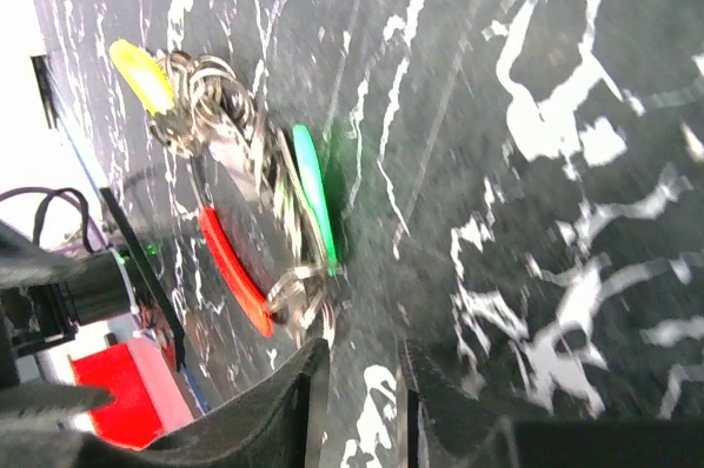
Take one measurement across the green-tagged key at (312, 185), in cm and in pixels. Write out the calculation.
True size: about 5.0 cm
Edges: (298, 124), (333, 274)
Apparent size = sqrt((333 - 298)^2 + (274 - 124)^2) = 154 px
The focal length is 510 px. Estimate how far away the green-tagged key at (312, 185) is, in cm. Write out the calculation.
Depth = focal length * true size / apparent size = 510 * 5.0 / 154 = 16.6 cm
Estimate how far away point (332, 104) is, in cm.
15.1
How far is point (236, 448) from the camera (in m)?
0.069
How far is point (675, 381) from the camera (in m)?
0.092
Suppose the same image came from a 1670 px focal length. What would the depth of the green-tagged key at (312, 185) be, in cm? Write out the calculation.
Depth = focal length * true size / apparent size = 1670 * 5.0 / 154 = 54.2 cm
